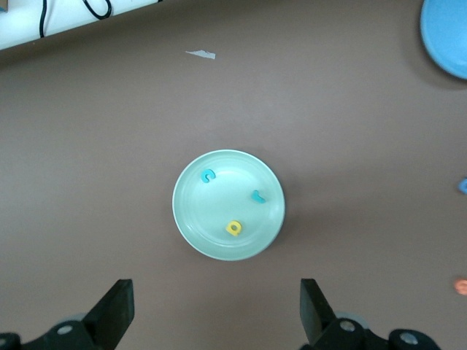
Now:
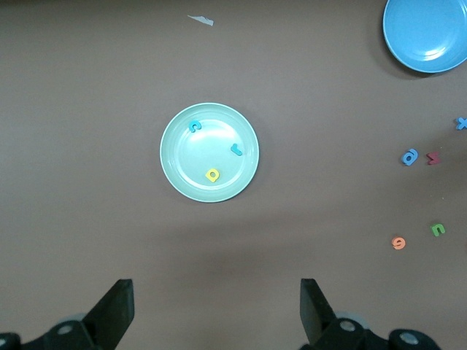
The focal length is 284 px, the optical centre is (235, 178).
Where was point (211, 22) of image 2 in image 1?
[212, 56]
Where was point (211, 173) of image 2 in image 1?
[233, 226]
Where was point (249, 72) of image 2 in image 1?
[262, 107]
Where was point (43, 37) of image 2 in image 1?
[37, 98]
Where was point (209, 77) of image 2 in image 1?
[218, 118]
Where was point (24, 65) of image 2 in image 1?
[21, 130]
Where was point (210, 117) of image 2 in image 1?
[224, 163]
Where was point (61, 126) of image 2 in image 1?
[66, 190]
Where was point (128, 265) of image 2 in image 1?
[154, 329]
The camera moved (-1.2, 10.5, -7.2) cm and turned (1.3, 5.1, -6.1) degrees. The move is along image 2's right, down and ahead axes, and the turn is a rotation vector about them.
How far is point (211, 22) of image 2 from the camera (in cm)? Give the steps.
In image 1: (212, 56)
Lens distortion: small
Corrected for the turn = (212, 56) rotated by (-1.3, -5.1, 6.1) degrees = (200, 59)
Parallax in y = 59 - 22 = 37 px
Pixels from centre = 59 - 178 = -119 px
Depth = (focal length × move down - pixels from centre × move ahead) / parallax = (284 × 10.5 - (-119) × (-7.2)) / 37 = (2982 - 856.8) / 37 = 2125.2 / 37 = 57.4 cm
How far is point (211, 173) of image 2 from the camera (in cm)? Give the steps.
In image 1: (233, 226)
Lens distortion: small
Corrected for the turn = (233, 226) rotated by (-1.3, -5.1, 6.1) degrees = (202, 231)
Parallax in y = 231 - 173 = 58 px
Pixels from centre = 231 - 178 = 53 px
Depth = (focal length × move down - pixels from centre × move ahead) / parallax = (284 × 10.5 - 53 × (-7.2)) / 58 = (2982 - (-381.6)) / 58 = 3363.6 / 58 = 58.0 cm
